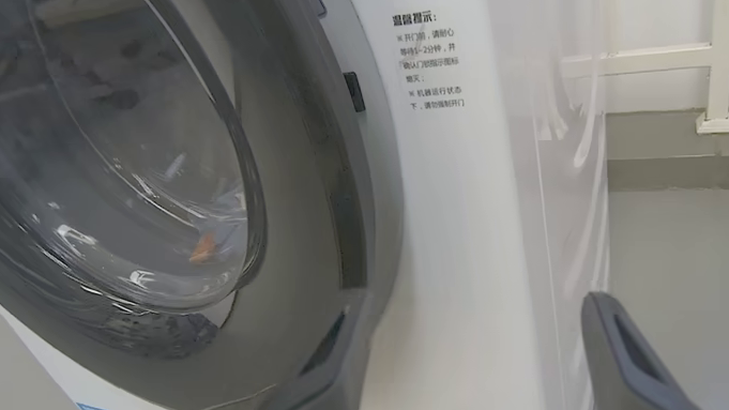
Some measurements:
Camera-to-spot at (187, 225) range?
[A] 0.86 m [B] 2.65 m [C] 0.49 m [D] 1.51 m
C
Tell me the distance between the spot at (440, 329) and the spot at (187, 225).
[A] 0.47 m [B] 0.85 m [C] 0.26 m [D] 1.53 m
C
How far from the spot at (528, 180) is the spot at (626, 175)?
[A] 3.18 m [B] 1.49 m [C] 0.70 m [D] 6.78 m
C
